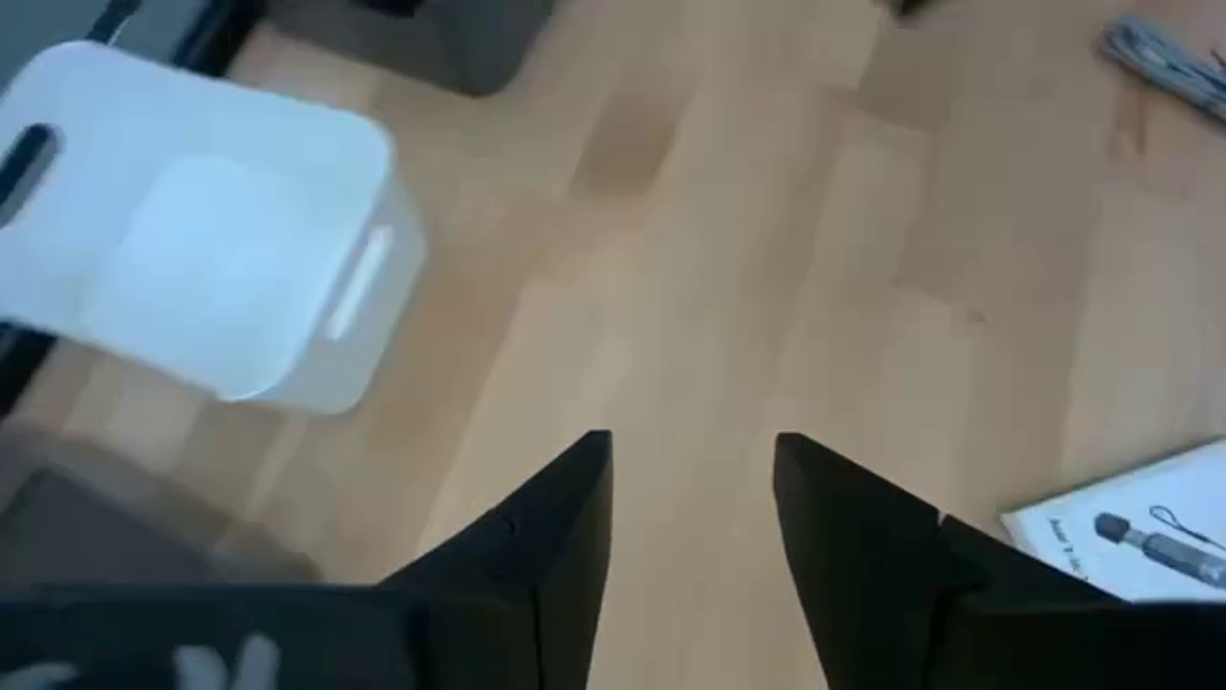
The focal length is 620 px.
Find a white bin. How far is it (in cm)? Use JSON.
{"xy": [215, 240], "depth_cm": 35.2}
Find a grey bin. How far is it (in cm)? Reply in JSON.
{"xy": [449, 41], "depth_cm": 33.4}
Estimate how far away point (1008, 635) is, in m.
0.048
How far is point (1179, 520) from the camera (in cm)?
27.4
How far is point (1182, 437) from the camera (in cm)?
30.0
